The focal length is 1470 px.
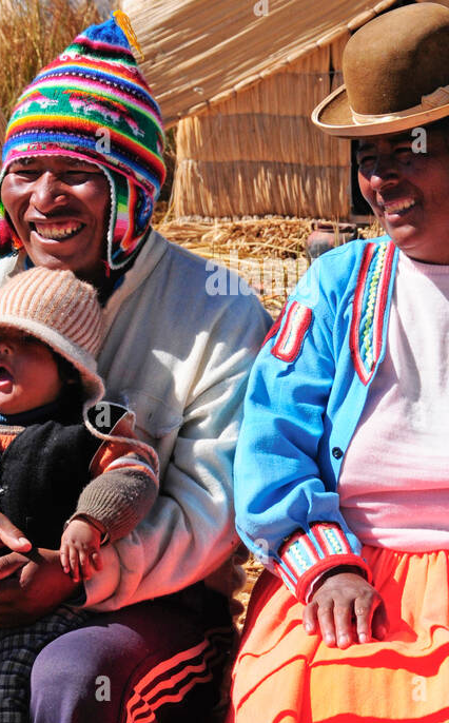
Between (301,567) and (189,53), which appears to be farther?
(189,53)

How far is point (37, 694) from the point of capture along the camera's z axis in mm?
2176

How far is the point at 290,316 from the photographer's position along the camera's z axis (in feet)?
8.43

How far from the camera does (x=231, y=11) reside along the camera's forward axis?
27.7 ft

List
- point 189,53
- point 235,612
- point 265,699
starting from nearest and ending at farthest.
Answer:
point 265,699
point 235,612
point 189,53

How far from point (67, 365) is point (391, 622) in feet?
2.18

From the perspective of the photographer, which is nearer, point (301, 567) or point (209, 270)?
point (301, 567)

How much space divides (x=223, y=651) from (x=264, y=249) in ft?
17.9

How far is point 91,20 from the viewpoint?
9.83 meters

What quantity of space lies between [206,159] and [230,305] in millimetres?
6125

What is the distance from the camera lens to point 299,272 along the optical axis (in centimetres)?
733

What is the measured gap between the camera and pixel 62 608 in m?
2.34

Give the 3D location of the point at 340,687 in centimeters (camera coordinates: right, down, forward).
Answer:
(17, 48, 215)

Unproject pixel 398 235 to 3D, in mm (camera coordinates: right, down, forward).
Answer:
(295, -213, 2467)

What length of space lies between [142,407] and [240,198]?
6.27m

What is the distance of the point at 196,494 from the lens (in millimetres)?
2459

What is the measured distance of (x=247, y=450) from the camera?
243 cm

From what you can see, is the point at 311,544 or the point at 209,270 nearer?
the point at 311,544

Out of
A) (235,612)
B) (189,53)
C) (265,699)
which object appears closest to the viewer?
(265,699)

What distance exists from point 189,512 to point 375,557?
316 mm

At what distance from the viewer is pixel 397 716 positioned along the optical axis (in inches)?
83.5

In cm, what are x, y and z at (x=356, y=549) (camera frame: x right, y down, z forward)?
(21, 30, 234)

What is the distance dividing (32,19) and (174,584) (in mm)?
7873
